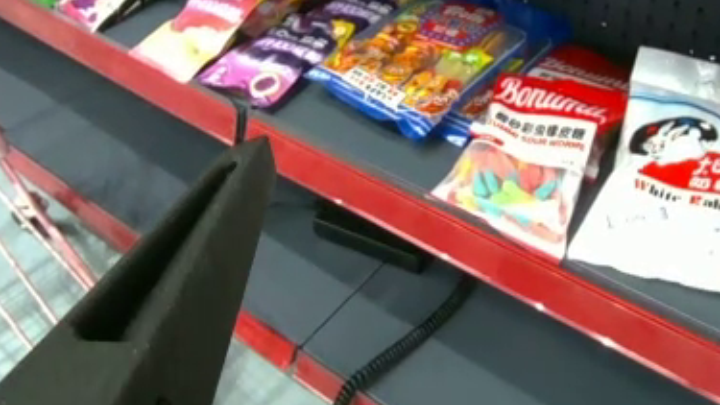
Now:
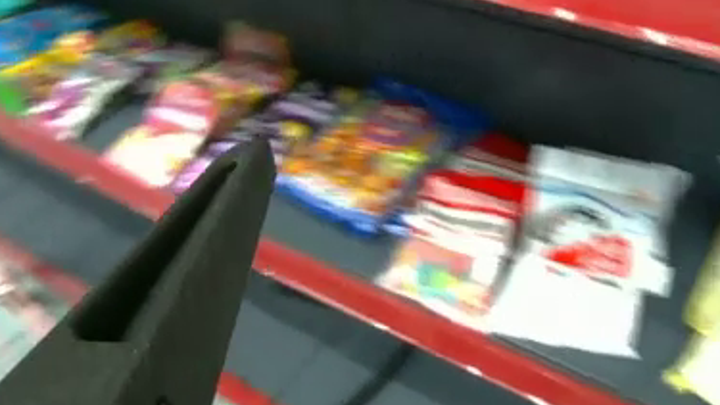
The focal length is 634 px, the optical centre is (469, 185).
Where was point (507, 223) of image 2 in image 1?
[593, 134]
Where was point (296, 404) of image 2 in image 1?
[328, 349]
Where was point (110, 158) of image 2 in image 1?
[139, 50]
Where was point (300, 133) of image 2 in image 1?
[350, 31]
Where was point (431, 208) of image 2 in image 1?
[499, 112]
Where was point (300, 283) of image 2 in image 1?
[337, 192]
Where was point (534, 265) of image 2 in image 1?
[626, 183]
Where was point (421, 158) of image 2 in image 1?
[487, 59]
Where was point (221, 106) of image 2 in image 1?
[263, 1]
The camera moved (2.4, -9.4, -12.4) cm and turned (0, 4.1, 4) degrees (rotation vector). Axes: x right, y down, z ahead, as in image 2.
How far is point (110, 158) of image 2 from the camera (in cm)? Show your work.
In image 1: (139, 50)
Lens distortion: small
Corrected for the turn = (139, 50) rotated by (0, -4.1, -4) degrees = (70, 70)
Shift in y = 70 - 158 = -88 px
Pixels from centre = 70 - 185 = -115 px
Depth = (focal length * move down - pixels from centre * move ahead) / shift = (634 * (-9.4) - (-115) * (-12.4)) / (-88) = (-5959.6 - 1426) / (-88) = -7385.6 / (-88) = 83.9 cm
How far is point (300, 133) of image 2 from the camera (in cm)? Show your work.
In image 1: (350, 31)
Lens distortion: small
Corrected for the turn = (350, 31) rotated by (0, -4.1, -4) degrees = (292, 39)
Shift in y = 39 - 133 = -94 px
Pixels from centre = 39 - 185 = -146 px
Depth = (focal length * move down - pixels from centre * move ahead) / shift = (634 * (-9.4) - (-146) * (-12.4)) / (-94) = (-5959.6 - 1810.4) / (-94) = -7770 / (-94) = 82.7 cm
